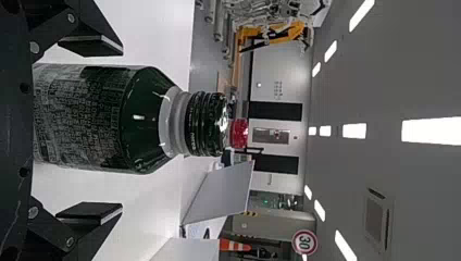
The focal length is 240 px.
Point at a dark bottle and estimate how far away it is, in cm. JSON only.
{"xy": [119, 121], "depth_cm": 12.1}
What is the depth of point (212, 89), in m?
4.238
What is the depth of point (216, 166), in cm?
132.7
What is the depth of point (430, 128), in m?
2.582
